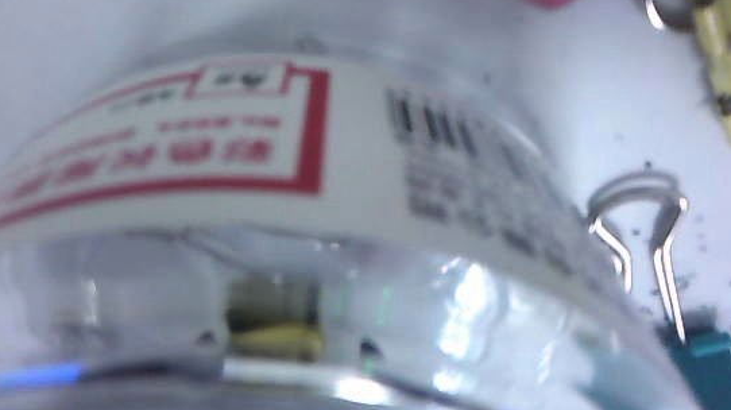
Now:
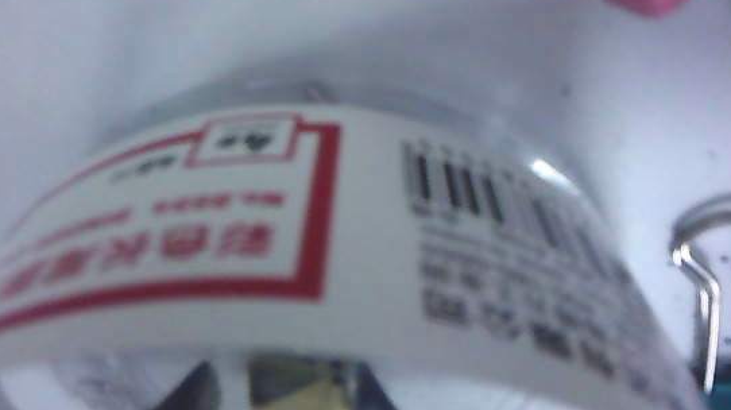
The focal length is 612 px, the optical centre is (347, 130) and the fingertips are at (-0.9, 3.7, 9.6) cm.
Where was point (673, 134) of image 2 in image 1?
[585, 116]
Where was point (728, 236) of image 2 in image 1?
[638, 211]
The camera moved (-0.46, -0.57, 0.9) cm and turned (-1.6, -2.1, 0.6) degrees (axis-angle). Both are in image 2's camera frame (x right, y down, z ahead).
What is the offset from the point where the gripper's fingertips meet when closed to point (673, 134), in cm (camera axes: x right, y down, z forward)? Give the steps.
Match in image 1: (585, 116)
Lens distortion: small
Without the rotation = (585, 116) rotated by (1.6, 2.1, -0.6) degrees = (611, 96)
Disparity in x = 611 − 673 = -62 px
Pixels from centre = 611 − 347 = 264 px
Depth = (focal length × move right − pixels from centre × move ahead) ÷ disparity = (612 × (-0.46) − 264 × 0.9) ÷ (-62) = (-281.52 − 237.6) ÷ (-62) = -519.12 ÷ (-62) = 8.4 cm
Right of the camera = (x − centre x) × depth ÷ focal length = (673 − 347) × 8.4 ÷ 612 = 4.5 cm
Down from the camera = (y − centre y) × depth ÷ focal length = (134 − 130) × 8.4 ÷ 612 = 0.1 cm
From the fingertips = (right, down, depth) − fingertips = (4.5, 0.1, 8.4) − (-0.9, 3.7, 9.6) = (5.4, -3.6, -1.2) cm
Is that point where the fingertips would close? no
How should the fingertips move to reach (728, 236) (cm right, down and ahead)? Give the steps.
Match in image 1: (638, 211)
Lens distortion: small
Without the rotation = (638, 211) rotated by (1.6, 2.1, -0.6) degrees = (666, 192)
Disparity in x = 666 − 728 = -62 px
Pixels from centre = 666 − 347 = 319 px
Depth = (focal length × move right − pixels from centre × move ahead) ÷ disparity = (612 × (-0.46) − 319 × 0.9) ÷ (-62) = (-281.52 − 287.1) ÷ (-62) = -568.62 ÷ (-62) = 9.2 cm
Right of the camera = (x − centre x) × depth ÷ focal length = (728 − 347) × 9.2 ÷ 612 = 5.7 cm
Down from the camera = (y − centre y) × depth ÷ focal length = (236 − 130) × 9.2 ÷ 612 = 1.6 cm
From the fingertips = (right, down, depth) − fingertips = (5.7, 1.6, 9.2) − (-0.9, 3.7, 9.6) = (6.6, -2.1, -0.4) cm
Is that point where the fingertips would close? no
